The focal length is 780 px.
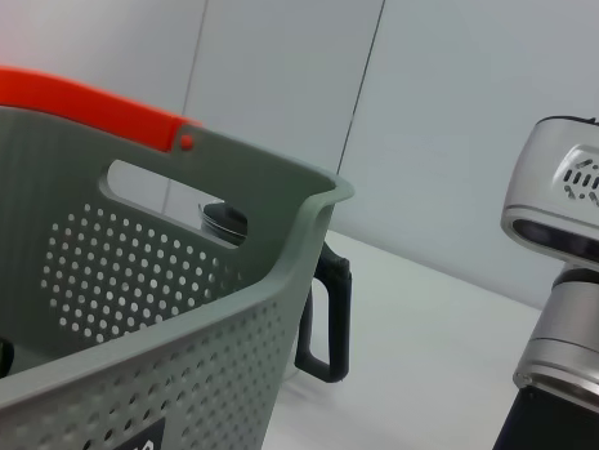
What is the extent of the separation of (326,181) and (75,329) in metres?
0.215

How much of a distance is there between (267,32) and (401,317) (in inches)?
12.63

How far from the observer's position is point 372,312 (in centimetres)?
81.1

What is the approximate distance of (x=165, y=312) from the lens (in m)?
0.491

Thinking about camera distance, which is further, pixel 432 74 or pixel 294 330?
pixel 432 74

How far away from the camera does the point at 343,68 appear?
3.141ft

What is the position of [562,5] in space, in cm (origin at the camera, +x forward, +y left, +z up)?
(90.3, -29.9, 25.0)

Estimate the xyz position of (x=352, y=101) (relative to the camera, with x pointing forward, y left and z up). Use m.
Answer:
(1.016, -0.069, 0.161)

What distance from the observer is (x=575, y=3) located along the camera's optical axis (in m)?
0.896

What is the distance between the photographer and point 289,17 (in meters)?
0.800

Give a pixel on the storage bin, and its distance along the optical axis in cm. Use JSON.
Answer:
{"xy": [130, 315], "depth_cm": 50.4}

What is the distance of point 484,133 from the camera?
0.966 m

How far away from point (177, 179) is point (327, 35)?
1.534ft

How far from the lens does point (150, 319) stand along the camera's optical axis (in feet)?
1.633

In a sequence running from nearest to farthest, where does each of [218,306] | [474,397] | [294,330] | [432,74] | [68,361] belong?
[68,361] < [218,306] < [294,330] < [474,397] < [432,74]

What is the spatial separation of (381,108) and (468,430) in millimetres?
509

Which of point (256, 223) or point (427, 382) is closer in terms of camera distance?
point (256, 223)

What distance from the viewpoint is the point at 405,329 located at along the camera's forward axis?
0.789 meters
